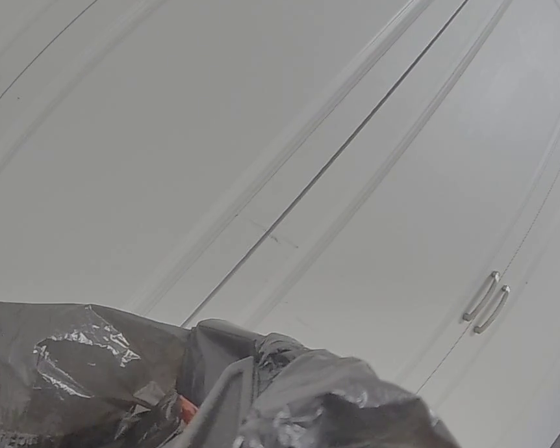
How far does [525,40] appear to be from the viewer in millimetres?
547

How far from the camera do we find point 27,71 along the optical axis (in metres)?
0.352

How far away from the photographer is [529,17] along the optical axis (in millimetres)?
548

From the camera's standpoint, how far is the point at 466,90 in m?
0.514

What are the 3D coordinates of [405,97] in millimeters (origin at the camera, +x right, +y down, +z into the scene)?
(197, -194, 486)

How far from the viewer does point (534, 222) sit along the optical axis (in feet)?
1.915

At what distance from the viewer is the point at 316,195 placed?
1.525 feet

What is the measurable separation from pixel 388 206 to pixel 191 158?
294 mm

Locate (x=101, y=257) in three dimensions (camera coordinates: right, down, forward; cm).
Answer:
(-23.1, 4.7, 40.4)

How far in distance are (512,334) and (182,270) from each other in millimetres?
643

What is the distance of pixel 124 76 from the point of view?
15.22 inches

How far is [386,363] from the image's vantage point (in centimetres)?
52.5

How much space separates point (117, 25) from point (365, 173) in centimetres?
40.6

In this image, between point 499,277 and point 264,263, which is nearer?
point 264,263

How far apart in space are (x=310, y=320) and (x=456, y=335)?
28.8cm

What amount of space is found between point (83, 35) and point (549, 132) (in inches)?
33.92

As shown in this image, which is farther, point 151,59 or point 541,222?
point 541,222

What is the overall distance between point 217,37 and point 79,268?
36.1 cm

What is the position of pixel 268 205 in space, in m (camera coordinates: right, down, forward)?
(-0.015, -0.024, 0.450)

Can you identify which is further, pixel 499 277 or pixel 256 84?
pixel 499 277

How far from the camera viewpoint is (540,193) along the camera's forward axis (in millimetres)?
582
